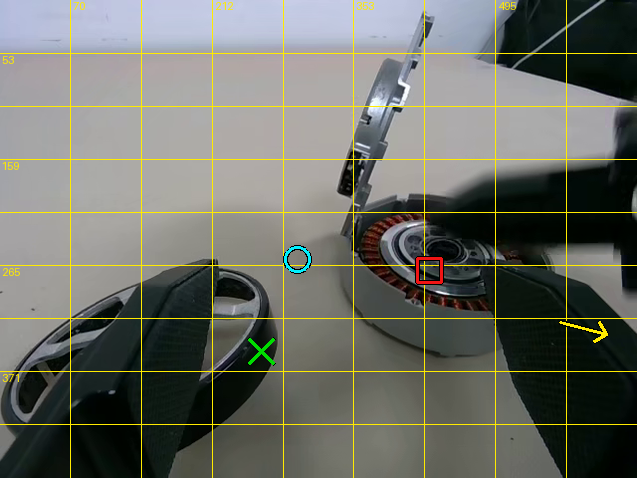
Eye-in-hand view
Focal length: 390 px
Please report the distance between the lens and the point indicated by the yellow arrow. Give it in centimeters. 6.2 centimeters
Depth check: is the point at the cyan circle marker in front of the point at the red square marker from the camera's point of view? No
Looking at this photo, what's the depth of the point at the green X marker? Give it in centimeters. 11.6 centimeters
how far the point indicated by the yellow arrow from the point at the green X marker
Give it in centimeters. 8.5 centimeters
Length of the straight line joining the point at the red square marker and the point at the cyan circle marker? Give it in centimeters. 6.8 centimeters
